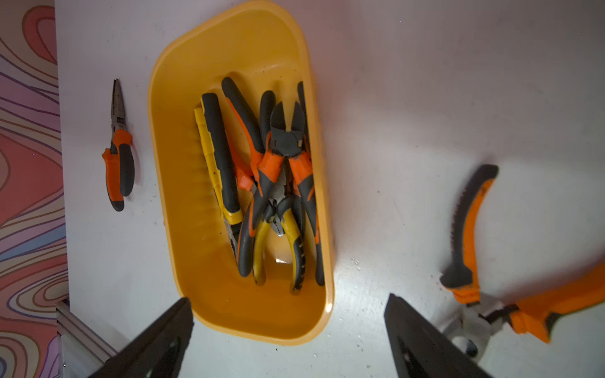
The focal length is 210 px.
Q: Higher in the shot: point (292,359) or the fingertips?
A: the fingertips
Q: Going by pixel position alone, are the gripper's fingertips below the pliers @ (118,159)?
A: yes
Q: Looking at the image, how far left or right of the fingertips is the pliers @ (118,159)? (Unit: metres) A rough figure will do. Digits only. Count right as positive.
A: -0.28
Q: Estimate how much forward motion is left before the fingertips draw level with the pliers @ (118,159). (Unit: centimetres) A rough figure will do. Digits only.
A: 25
